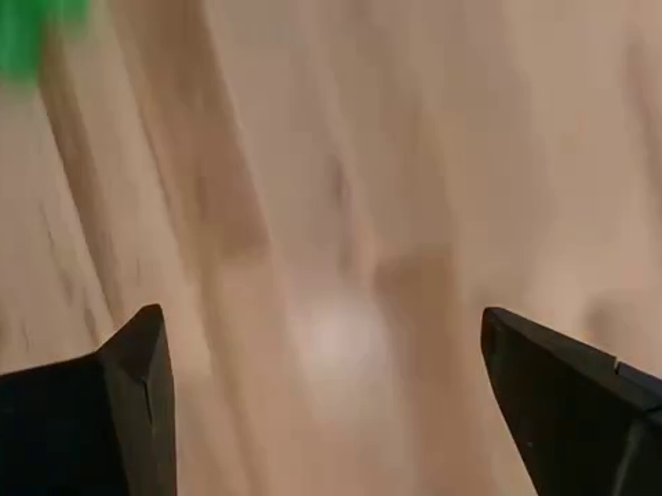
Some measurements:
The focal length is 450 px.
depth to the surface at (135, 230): 22.3 centimeters
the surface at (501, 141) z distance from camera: 20.7 centimeters
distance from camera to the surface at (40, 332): 23.0 centimeters
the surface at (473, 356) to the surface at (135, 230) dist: 17.6 centimeters
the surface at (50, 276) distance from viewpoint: 22.7 centimeters
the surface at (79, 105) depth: 21.9 centimeters
